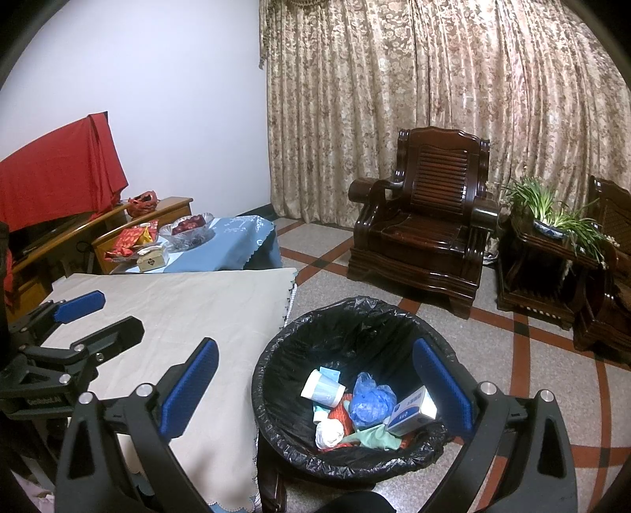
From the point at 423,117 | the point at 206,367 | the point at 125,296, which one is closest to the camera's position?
the point at 206,367

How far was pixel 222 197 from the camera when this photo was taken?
2256mm

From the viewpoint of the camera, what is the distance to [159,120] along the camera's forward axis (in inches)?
56.73

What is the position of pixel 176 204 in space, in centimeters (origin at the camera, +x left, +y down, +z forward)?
(99.5, -46.3, 149.2)

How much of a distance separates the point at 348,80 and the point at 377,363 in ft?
7.470

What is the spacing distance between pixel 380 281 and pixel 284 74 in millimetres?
2334

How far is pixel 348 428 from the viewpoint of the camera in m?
0.376

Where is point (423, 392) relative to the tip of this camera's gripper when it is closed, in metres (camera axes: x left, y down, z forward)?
(-0.159, 0.146, 0.173)

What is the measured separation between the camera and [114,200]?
3.667 feet

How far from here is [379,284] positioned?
1.480m

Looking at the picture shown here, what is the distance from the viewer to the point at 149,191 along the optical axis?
4.521 feet

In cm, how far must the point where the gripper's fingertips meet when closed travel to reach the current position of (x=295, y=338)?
32.7

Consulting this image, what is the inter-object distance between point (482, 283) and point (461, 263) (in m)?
0.541

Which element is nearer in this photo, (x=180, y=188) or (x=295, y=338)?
(x=295, y=338)

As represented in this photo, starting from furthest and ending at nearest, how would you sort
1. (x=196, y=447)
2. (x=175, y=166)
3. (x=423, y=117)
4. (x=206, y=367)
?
(x=175, y=166) > (x=423, y=117) > (x=196, y=447) > (x=206, y=367)

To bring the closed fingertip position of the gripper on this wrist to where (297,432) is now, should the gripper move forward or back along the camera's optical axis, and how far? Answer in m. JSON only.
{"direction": "forward", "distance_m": 0.206}

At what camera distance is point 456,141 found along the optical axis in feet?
4.315

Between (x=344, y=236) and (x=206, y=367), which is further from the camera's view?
(x=344, y=236)

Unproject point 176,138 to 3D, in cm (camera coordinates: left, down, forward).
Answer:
(121.9, -114.5, 164.8)

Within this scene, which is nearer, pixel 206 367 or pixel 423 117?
pixel 206 367

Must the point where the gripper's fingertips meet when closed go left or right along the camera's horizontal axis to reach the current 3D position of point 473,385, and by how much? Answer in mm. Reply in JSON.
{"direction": "right", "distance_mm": 61}

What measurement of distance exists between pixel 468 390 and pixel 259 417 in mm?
312

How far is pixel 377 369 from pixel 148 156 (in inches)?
84.66

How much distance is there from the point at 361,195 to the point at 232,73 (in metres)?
2.028

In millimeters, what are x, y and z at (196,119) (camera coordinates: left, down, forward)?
(1095, -1378, 1730)

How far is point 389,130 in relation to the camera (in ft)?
5.552

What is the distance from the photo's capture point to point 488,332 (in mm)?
1004
